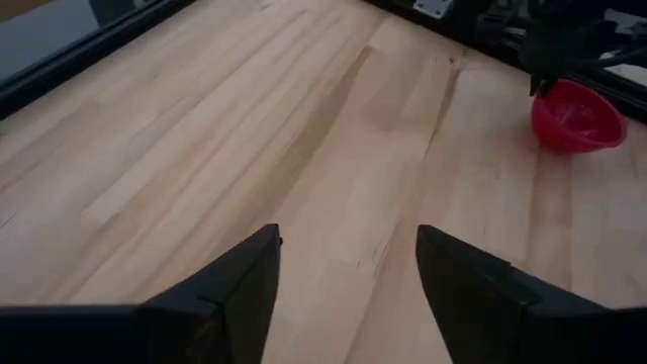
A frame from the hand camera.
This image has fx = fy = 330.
Operator: Using depth, how far is the point at (352, 279) from the pink bowl at (576, 114) in mm?
Robot: 423
Operator: Tell me how far into the scene the point at (146, 15) sits, measured from the camera. (Unit: mm)
Robot: 421
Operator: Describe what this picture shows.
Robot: A wrist camera looks past two black gripper fingers at a light wooden tabletop, with a pinkish-red bowl at the upper right next to a dark mechanical part.
Operator: What is the depth value of the pink bowl at (576, 114) in mm?
Robot: 467
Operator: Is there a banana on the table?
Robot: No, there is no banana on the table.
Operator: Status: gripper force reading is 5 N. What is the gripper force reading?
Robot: The gripper force reading is 5 N.
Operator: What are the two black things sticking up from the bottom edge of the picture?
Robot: Gripper fingers
